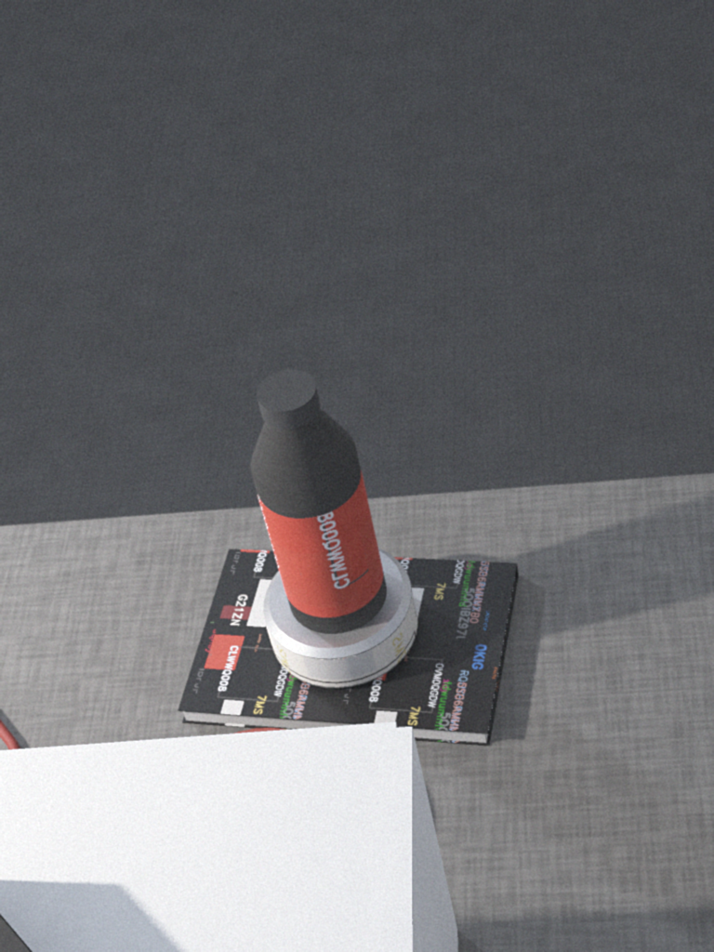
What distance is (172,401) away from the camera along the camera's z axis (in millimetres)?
2531

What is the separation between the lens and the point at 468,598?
1024mm

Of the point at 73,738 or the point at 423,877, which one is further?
the point at 73,738

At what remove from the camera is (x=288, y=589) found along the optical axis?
966mm

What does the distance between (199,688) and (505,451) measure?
1391 millimetres

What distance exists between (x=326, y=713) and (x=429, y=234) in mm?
1795

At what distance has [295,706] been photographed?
98.9cm

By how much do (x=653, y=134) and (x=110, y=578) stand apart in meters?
1.90

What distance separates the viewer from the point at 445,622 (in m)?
1.01

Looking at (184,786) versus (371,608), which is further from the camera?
(371,608)

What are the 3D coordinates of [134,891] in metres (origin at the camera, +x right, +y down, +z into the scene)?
(-0.092, 0.172, 0.731)

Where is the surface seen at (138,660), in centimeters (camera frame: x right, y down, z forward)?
(-12.9, 10.9, 104.6)

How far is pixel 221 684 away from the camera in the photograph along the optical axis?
3.307ft

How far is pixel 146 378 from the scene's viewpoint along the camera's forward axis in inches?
101.29

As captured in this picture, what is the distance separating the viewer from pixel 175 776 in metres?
0.77

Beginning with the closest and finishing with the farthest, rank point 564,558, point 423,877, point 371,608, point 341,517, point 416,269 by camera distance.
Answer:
point 423,877 → point 341,517 → point 371,608 → point 564,558 → point 416,269

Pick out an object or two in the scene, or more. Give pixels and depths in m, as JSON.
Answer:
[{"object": "book", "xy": [410, 694], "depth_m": 0.983}]

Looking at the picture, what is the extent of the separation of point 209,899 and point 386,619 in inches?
11.07
